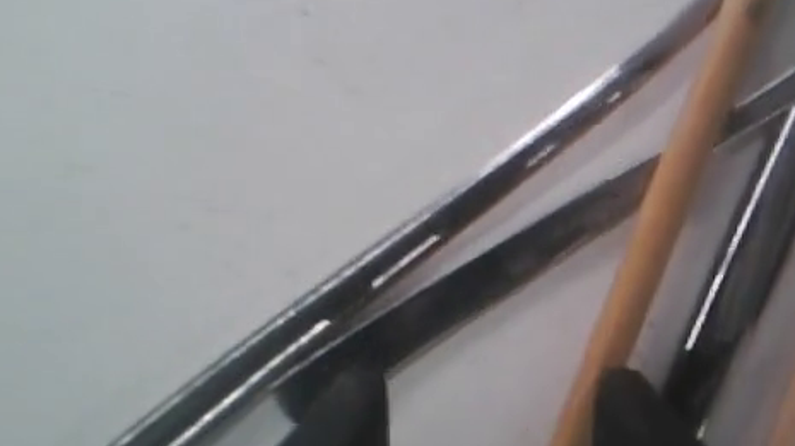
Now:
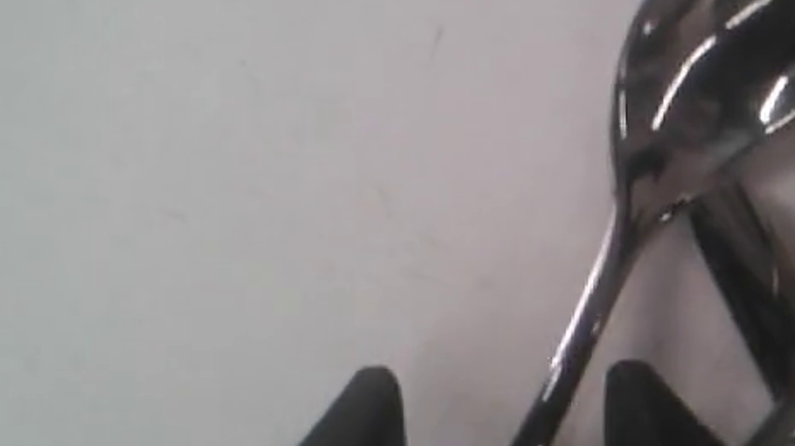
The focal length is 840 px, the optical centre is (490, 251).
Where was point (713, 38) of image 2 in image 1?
out of view
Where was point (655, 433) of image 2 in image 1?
on the gripper
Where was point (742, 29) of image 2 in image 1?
out of view
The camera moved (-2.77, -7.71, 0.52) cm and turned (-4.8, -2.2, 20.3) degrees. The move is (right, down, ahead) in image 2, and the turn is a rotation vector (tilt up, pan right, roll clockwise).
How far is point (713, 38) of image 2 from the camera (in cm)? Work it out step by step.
Match in image 1: out of view, so can't triangulate
Estimated depth ≈ 13.0 cm
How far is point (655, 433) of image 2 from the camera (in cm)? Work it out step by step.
Match in image 1: it moves with the camera, so can't triangulate
Estimated depth ≈ 9.9 cm
